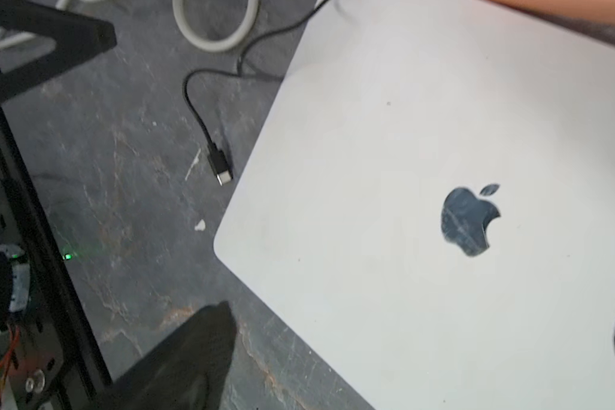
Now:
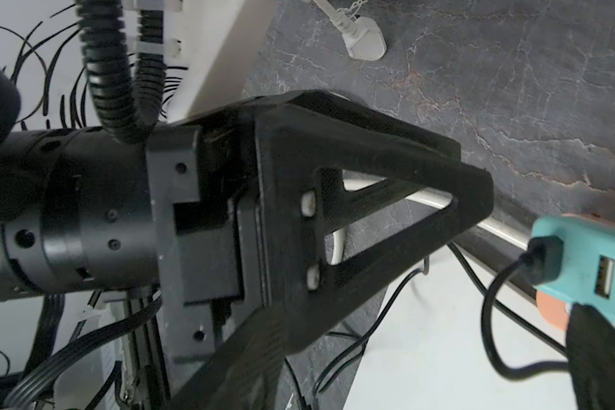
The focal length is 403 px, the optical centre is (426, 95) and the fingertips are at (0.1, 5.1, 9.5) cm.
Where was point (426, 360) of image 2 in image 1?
[349, 64]
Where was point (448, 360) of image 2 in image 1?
[372, 57]
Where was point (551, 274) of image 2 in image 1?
out of view
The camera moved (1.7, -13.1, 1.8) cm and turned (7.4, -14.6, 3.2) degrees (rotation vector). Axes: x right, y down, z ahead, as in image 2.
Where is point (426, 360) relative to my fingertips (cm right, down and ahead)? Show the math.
Same point in image 1: (349, 64)
Lens distortion: small, but non-square pixels can throw off triangulation
Depth by eye ≈ 23.8 cm
Right of the camera ≈ 0.0 cm
Down from the camera ≈ 14.6 cm
From the fingertips = (right, down, depth) − fingertips = (0.0, 14.6, 23.8) − (0.1, 5.1, 9.5) = (-0.1, 9.5, 14.3) cm
Would closing now pinch that exact spot? no
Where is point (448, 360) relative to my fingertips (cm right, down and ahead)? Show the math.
Same point in image 1: (372, 57)
Lens distortion: small, but non-square pixels can throw off triangulation
Depth by eye ≈ 23.1 cm
Right of the camera ≈ 1.3 cm
Down from the camera ≈ 14.2 cm
From the fingertips = (right, down, depth) − fingertips = (1.3, 14.2, 23.1) − (0.1, 5.1, 9.5) = (1.2, 9.1, 13.6) cm
Would closing now pinch that exact spot? no
